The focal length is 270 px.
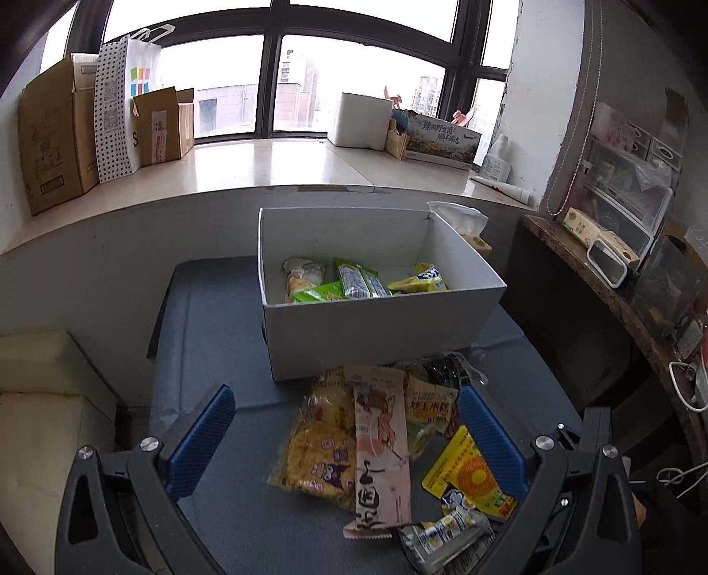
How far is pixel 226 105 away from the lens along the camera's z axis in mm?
667

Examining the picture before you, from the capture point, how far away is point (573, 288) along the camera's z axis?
3.139 ft

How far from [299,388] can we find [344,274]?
172 millimetres

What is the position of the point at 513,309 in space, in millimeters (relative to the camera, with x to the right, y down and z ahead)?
(677, 13, 982)

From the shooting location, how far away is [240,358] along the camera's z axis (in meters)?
0.313

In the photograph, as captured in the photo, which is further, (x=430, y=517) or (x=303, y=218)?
(x=303, y=218)

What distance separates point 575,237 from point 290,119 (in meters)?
1.016

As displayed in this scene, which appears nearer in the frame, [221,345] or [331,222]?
[221,345]

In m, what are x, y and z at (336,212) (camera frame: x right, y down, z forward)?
(-0.020, -0.142, 0.391)

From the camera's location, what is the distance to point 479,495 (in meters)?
0.189

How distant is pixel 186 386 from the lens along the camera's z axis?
269 millimetres

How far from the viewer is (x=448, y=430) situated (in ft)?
0.909

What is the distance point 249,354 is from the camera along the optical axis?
1.053ft

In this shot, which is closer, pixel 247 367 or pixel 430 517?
pixel 430 517

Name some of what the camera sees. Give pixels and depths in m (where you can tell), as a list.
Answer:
- long pink packet (381, 447): 0.228 m
- yellow cartoon packet (317, 447): 0.230 m
- yellow pouch (469, 476): 0.206 m
- white box (381, 336): 0.289 m
- cluttered shelf (620, 248)
- cream sofa (44, 420)

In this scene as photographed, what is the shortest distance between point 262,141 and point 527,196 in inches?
32.87

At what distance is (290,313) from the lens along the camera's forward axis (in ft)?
0.750

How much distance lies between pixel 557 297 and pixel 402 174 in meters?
1.054
